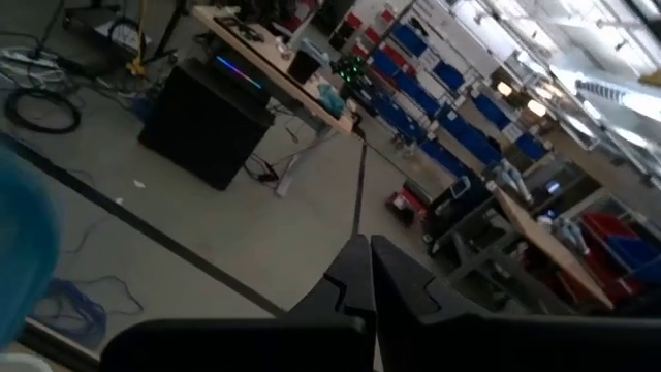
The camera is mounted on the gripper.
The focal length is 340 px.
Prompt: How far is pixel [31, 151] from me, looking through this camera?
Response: 63 inches.

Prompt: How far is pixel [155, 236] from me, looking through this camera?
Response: 68 inches.

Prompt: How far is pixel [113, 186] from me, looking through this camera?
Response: 70 inches.

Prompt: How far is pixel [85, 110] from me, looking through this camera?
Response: 79 inches.

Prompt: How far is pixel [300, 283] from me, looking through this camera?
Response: 87 inches.

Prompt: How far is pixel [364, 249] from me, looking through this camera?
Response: 3 inches.

